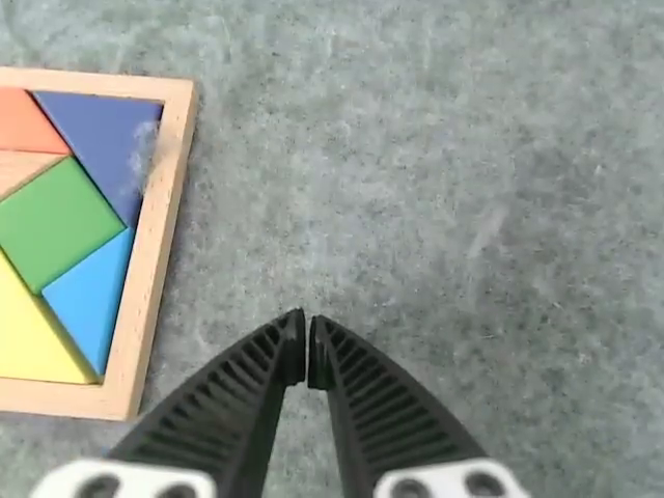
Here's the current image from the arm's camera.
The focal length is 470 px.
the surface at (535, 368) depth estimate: 15.0 cm.
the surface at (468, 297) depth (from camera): 15.7 cm.
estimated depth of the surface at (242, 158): 17.5 cm.
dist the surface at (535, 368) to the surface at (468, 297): 3.0 cm.
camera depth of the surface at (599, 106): 17.7 cm.
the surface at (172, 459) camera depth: 7.8 cm.
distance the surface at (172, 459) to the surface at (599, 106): 18.3 cm.
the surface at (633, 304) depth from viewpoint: 15.5 cm.
